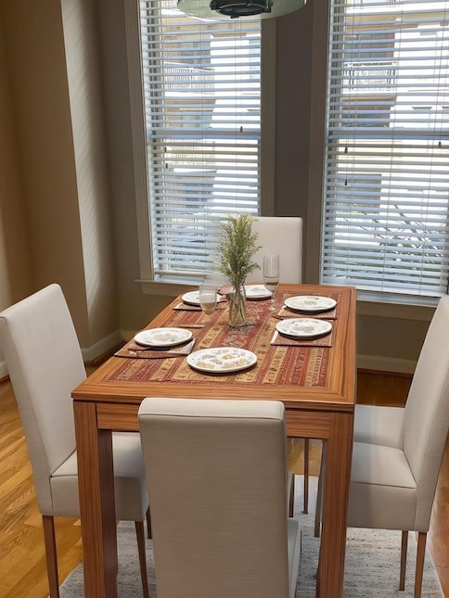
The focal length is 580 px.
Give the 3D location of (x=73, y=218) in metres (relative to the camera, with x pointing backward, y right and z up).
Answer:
(-3.85, -0.98, 0.53)

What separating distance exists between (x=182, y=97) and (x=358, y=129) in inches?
46.0

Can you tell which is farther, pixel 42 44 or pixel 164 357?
pixel 42 44

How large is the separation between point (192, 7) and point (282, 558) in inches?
69.2

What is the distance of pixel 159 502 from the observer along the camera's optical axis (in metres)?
1.29

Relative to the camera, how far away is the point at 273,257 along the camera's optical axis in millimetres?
2180

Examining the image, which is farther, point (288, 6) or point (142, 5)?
point (142, 5)

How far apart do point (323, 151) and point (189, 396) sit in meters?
2.44

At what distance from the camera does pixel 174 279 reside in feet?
13.7

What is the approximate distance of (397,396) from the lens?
3454 millimetres

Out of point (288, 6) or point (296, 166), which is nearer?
point (288, 6)

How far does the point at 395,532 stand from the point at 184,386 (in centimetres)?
128

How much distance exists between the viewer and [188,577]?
4.48 feet

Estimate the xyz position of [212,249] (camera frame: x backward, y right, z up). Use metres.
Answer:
(-3.93, -0.08, 0.33)

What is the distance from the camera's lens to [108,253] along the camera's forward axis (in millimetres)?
4174

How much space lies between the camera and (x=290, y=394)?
1.53m

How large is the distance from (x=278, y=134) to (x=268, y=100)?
215mm

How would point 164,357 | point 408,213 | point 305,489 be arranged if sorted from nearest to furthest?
point 164,357, point 305,489, point 408,213

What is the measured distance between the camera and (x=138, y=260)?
4215 mm

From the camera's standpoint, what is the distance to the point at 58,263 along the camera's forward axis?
157 inches

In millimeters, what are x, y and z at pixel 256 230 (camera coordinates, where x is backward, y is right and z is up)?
(-2958, 164, 348)

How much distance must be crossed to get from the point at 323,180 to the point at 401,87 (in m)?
0.69

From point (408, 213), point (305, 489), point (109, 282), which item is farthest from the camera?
point (109, 282)
